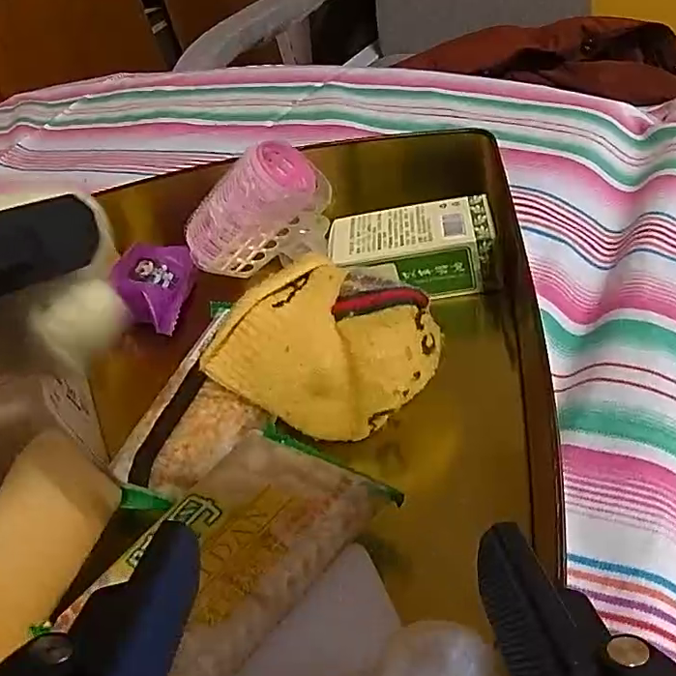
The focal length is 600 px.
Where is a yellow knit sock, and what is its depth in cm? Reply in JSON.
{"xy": [329, 357], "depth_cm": 19.7}
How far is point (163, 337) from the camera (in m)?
0.286
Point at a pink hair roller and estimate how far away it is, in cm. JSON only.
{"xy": [257, 217], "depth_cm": 26.0}
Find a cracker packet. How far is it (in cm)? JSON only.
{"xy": [261, 528], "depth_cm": 16.2}
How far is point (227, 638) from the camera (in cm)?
14.3
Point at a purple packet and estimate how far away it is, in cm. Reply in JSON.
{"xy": [149, 279], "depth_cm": 27.8}
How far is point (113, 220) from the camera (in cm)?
31.1
